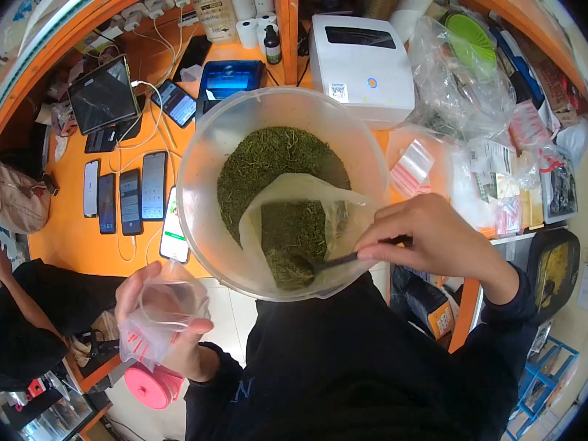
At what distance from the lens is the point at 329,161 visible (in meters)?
0.358

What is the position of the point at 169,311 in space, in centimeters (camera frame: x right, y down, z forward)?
(-10.4, 7.7, 16.0)

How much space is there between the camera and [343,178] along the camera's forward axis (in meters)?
0.357

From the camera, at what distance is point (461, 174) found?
0.427m

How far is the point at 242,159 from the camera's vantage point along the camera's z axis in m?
0.344

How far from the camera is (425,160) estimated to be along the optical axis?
453 mm

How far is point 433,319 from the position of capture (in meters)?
0.781

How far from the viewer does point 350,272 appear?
233mm

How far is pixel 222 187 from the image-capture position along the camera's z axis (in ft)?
1.142

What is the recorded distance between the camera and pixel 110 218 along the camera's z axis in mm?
463

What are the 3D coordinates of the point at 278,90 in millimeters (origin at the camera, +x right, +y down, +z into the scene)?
(-17, -155, 240)
